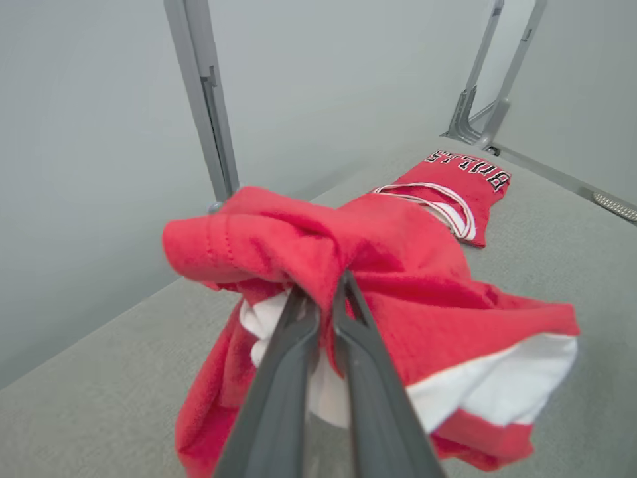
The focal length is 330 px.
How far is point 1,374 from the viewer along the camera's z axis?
0.574m

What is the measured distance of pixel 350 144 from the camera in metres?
0.938

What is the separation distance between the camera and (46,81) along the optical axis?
1.340 ft

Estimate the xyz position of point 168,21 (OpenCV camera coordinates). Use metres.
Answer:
(-0.219, -0.317, 0.470)

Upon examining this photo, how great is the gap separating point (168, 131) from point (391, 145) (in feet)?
2.402

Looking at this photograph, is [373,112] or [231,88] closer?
[231,88]

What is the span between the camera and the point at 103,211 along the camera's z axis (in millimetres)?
554

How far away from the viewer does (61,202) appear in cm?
50.0

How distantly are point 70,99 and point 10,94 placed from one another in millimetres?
65

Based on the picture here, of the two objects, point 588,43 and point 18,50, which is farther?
point 588,43

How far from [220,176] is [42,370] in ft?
1.461

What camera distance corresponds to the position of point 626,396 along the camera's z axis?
0.333 meters

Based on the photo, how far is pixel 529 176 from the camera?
0.588m

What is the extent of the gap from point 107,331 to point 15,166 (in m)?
0.264

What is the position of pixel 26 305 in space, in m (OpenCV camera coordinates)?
(-0.483, 0.110, 0.546)

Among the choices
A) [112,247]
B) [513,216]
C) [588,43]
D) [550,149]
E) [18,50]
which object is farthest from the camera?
[550,149]

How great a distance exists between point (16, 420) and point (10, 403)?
0.075ft

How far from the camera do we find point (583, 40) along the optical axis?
821mm

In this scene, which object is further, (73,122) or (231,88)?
(231,88)

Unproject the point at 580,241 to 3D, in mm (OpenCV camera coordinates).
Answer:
(401, 5, 477)

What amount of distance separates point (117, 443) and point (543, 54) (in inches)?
50.70

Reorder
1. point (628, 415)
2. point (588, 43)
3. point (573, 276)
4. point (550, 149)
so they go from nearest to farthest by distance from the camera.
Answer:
point (628, 415), point (573, 276), point (588, 43), point (550, 149)

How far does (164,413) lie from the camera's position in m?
0.312
